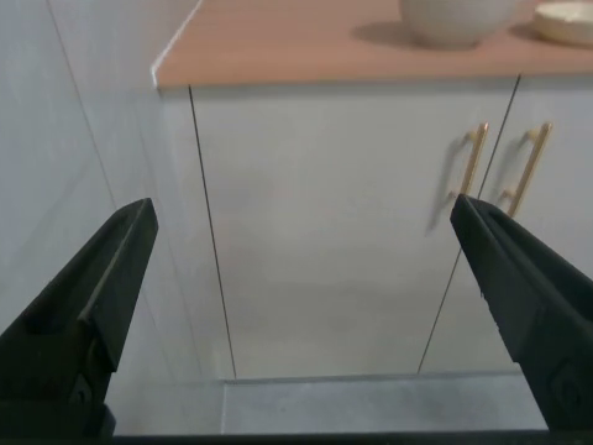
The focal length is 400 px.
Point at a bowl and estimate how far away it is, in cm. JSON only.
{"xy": [457, 19], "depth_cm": 43.5}
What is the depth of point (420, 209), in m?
0.588
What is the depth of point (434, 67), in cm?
44.3
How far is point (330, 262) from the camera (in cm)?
64.3
